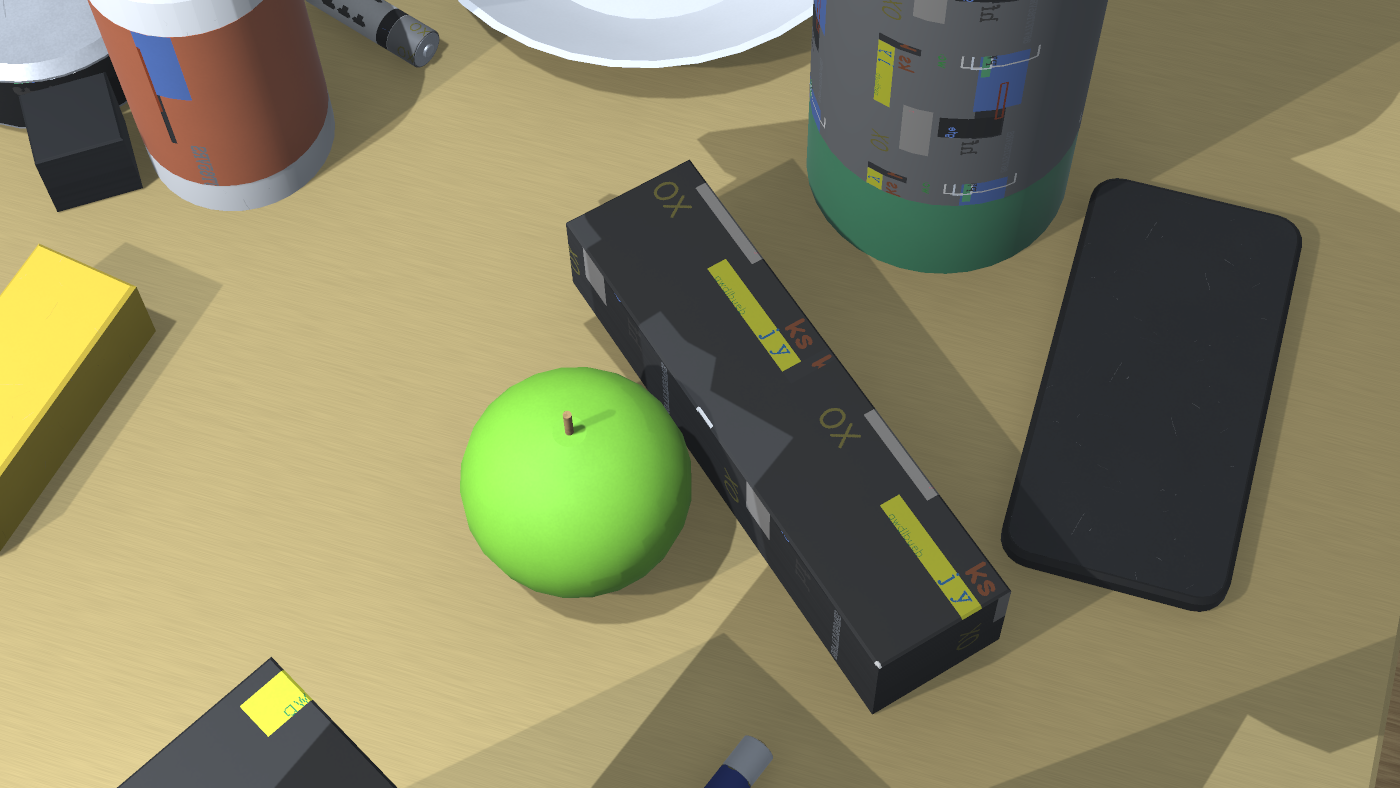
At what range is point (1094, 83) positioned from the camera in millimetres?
782

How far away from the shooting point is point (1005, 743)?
66.7 cm

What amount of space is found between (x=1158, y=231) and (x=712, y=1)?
0.579 ft

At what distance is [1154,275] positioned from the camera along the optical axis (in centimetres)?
73.4

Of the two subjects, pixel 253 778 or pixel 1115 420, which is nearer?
pixel 253 778

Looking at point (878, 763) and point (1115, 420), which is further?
point (1115, 420)

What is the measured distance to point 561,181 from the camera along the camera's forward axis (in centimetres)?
76.5

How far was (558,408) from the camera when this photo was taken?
2.139 feet

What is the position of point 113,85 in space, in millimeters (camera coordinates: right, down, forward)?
(-198, -104, 768)

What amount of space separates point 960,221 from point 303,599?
236 millimetres

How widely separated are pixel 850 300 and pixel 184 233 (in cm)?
22.2

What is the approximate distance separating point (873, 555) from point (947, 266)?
0.415 ft

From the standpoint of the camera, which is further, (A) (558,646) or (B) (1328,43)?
(B) (1328,43)

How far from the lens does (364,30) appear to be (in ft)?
2.58

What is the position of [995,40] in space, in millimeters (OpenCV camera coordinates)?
(83, -99, 638)

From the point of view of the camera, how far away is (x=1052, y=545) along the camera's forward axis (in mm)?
688

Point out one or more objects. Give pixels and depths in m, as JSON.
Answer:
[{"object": "battery", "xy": [385, 27], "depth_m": 0.782}]

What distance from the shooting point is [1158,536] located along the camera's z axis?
27.13 inches
